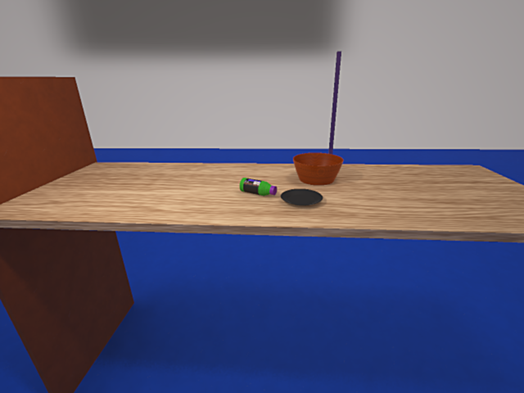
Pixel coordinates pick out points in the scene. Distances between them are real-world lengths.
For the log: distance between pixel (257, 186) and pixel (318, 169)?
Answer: roughly 22 centimetres
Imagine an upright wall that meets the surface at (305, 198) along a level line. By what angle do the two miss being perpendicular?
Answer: roughly 1°
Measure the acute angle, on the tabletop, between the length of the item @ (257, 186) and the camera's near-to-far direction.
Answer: roughly 60°
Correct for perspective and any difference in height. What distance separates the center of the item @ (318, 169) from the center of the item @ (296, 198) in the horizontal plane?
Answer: roughly 21 centimetres
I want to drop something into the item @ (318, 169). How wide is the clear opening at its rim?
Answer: roughly 18 centimetres
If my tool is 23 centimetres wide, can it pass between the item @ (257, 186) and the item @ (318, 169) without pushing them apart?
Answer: no
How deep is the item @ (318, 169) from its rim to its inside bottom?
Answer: roughly 8 centimetres
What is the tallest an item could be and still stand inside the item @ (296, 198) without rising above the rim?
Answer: roughly 1 centimetre
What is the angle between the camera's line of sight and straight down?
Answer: roughly 67°
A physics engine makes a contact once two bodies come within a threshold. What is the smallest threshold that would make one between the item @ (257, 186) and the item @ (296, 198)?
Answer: roughly 2 centimetres
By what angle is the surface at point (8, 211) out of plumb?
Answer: roughly 90°
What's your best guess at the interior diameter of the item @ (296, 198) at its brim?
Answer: roughly 13 centimetres
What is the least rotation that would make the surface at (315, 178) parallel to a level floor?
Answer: roughly 69°
